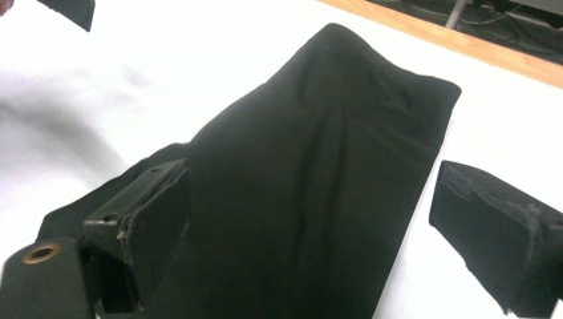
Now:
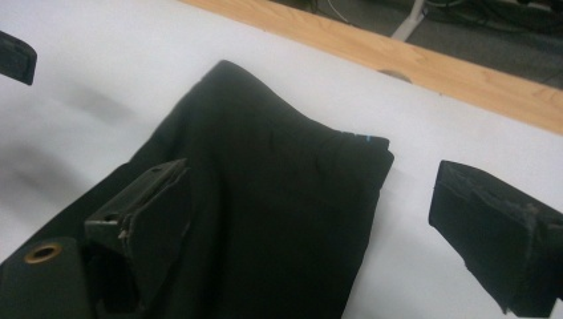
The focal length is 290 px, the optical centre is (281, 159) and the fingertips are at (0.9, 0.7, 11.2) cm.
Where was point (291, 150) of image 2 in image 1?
[386, 84]
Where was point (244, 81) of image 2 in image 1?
[349, 36]
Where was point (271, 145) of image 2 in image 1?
[371, 79]
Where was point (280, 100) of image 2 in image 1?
[376, 51]
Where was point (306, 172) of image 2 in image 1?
[397, 98]
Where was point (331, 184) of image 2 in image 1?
[416, 106]
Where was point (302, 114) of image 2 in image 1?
[392, 62]
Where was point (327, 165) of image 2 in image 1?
[412, 95]
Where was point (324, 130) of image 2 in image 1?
[409, 74]
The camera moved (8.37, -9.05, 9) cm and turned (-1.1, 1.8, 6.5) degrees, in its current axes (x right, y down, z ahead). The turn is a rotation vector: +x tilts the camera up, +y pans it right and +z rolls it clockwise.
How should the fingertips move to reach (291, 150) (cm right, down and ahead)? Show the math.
In image 1: (386, 84)
Lens distortion: small
Corrected for the turn = (386, 84) rotated by (1.1, -1.8, -6.5) degrees = (367, 68)
Parallax in y = 68 - 150 = -82 px
Pixels from centre = 68 - 159 = -91 px
Depth = (focal length × move down - pixels from centre × move ahead) / parallax = (290 × (-9.05) - (-91) × 9) / (-82) = (-2624.5 - (-819)) / (-82) = -1805.5 / (-82) = 22.0 cm
Right of the camera = (x - centre x) × depth / focal length = (291 - 281) × 22.0 / 290 = 0.8 cm
Down from the camera = (y - centre y) × depth / focal length = (150 - 159) × 22.0 / 290 = -0.7 cm
From the fingertips = (right, down, depth) - fingertips = (0.8, -0.7, 22.0) - (0.9, 0.7, 11.2) = (-0.1, -1.4, 10.8) cm
Would the fingertips close on that exact spot? no
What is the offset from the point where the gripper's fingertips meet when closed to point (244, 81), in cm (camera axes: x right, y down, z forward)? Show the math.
In image 1: (349, 36)
Lens distortion: small
Corrected for the turn = (349, 36) rotated by (1.1, -1.8, -6.5) degrees = (325, 24)
Parallax in x = 325 - 244 = 81 px
Pixels from centre = 325 - 281 = 44 px
Depth = (focal length × move right - pixels from centre × move ahead) / parallax = (290 × 8.37 - 44 × 9) / 81 = (2427.3 - 396) / 81 = 2031.3 / 81 = 25.1 cm
Right of the camera = (x - centre x) × depth / focal length = (244 - 281) × 25.1 / 290 = -3.2 cm
Down from the camera = (y - centre y) × depth / focal length = (81 - 159) × 25.1 / 290 = -6.8 cm
From the fingertips = (right, down, depth) - fingertips = (-3.2, -6.8, 25.1) - (0.9, 0.7, 11.2) = (-4.1, -7.5, 13.9) cm
Would the fingertips close on that exact spot? no
